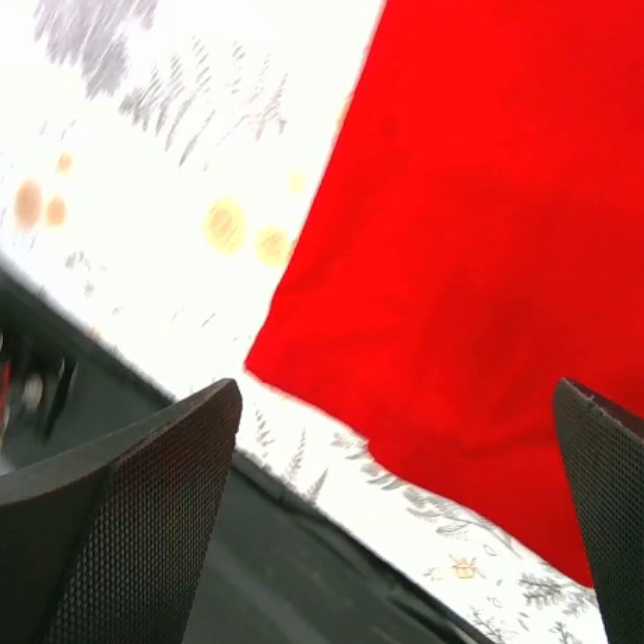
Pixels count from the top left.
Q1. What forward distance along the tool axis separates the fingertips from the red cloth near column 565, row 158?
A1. 4.7 inches

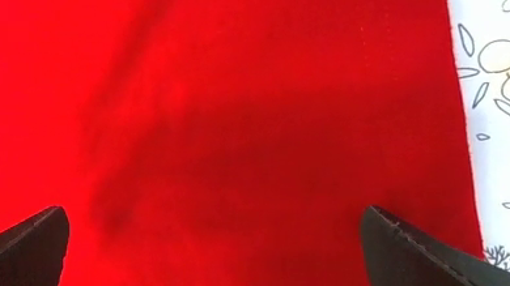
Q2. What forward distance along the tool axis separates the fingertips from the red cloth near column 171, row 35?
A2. 1.6 inches

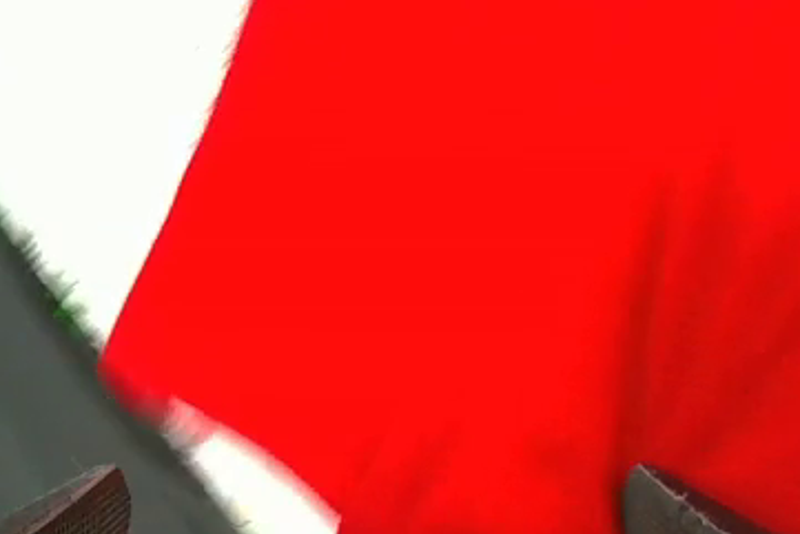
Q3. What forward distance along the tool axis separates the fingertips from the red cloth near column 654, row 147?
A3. 1.6 inches

